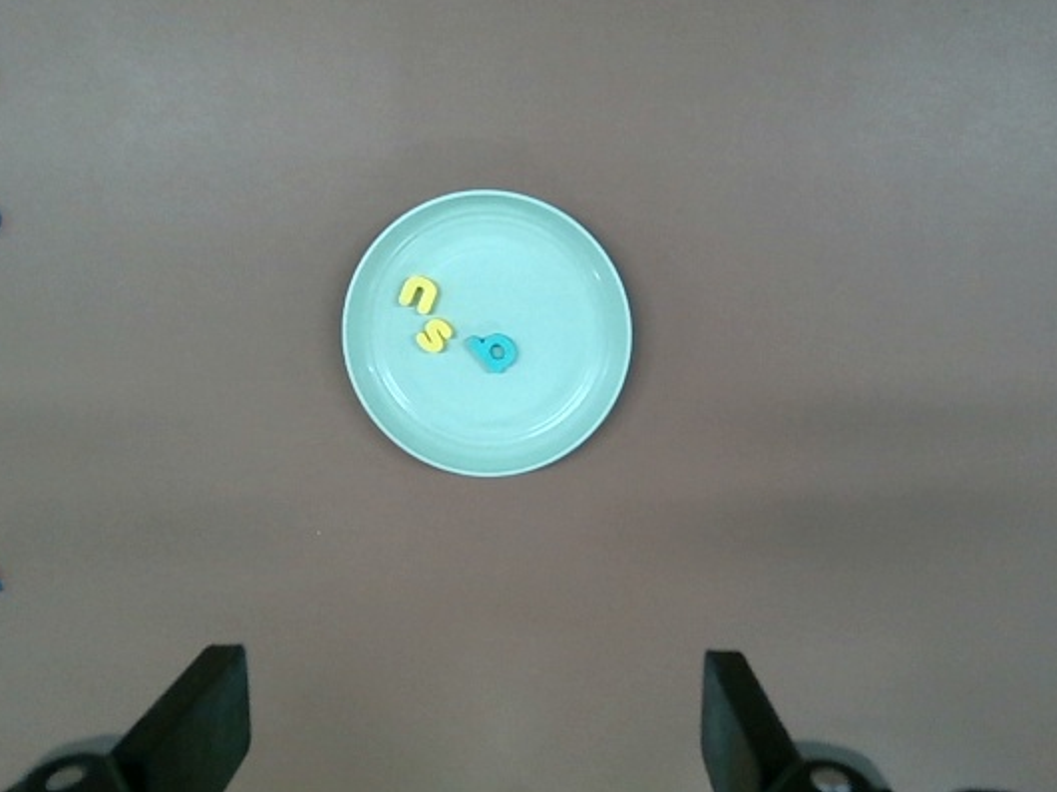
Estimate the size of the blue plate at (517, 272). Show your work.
Real span ≈ 19.8 cm
Edges: (344, 333), (631, 333)
Span in pixels = 631 − 344 = 287 px
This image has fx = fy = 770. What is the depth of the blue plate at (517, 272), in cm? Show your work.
Depth = focal length × real span ÷ span in pixels = 770 × 19.8 ÷ 287 = 53.1 cm
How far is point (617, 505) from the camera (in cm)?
58.0
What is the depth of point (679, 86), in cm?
51.9
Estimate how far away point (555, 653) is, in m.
0.61
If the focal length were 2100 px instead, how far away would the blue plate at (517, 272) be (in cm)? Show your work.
Depth = focal length × real span ÷ span in pixels = 2100 × 19.8 ÷ 287 = 144.9 cm
